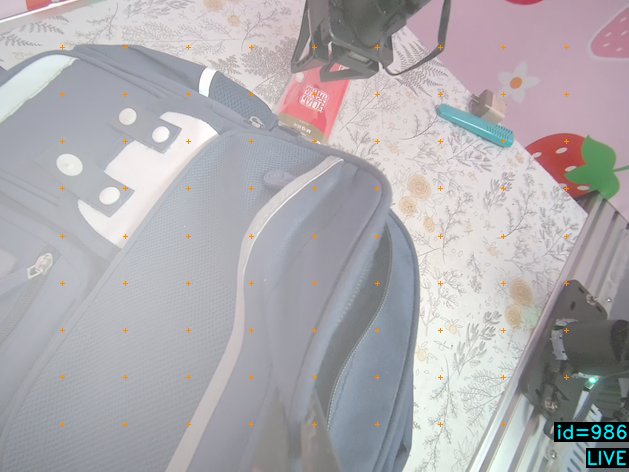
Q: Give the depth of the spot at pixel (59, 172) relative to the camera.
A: 7.1 inches
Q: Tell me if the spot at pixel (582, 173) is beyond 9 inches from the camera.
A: yes
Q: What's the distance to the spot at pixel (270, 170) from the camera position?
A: 7.6 inches
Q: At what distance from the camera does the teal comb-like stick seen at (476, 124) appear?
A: 18.4 inches
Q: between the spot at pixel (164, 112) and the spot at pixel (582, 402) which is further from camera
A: the spot at pixel (582, 402)
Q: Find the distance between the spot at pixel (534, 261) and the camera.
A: 16.7 inches
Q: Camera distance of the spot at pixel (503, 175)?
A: 18.4 inches
